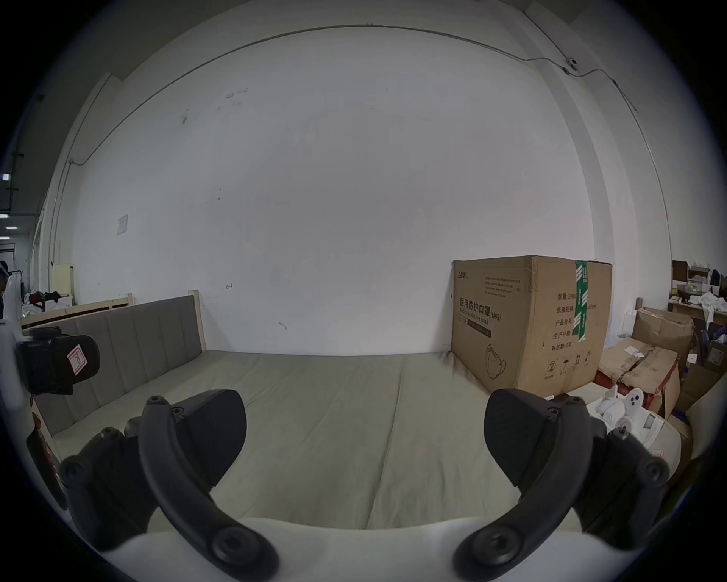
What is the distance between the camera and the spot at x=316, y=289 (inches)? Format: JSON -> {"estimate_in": 43.7}
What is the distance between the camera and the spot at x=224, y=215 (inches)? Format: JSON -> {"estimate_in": 41.9}
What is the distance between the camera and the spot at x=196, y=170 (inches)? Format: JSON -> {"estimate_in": 40.4}
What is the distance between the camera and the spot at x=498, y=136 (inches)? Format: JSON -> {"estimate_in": 38.9}
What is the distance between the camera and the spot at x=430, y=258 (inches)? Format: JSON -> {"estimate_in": 43.1}
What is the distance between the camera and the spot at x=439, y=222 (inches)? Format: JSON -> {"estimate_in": 42.3}
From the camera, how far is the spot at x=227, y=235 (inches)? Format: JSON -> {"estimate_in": 42.4}
